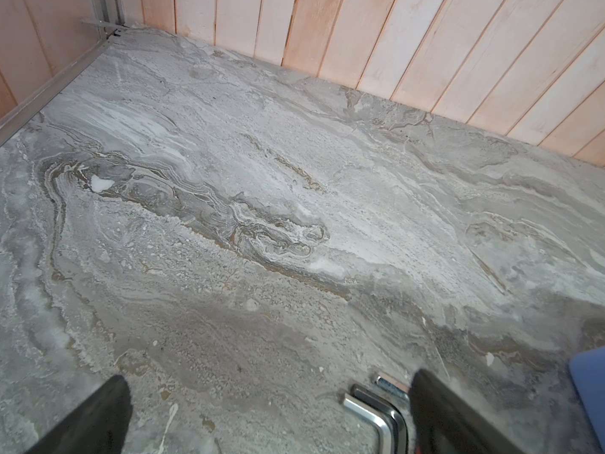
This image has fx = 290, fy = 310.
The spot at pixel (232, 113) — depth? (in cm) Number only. 36.7
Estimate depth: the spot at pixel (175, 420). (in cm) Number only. 18.0
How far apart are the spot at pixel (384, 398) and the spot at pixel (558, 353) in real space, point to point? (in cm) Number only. 19.8
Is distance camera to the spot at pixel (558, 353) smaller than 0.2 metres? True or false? False
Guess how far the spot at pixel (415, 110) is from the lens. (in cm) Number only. 50.4
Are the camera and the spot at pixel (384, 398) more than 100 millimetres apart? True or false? True
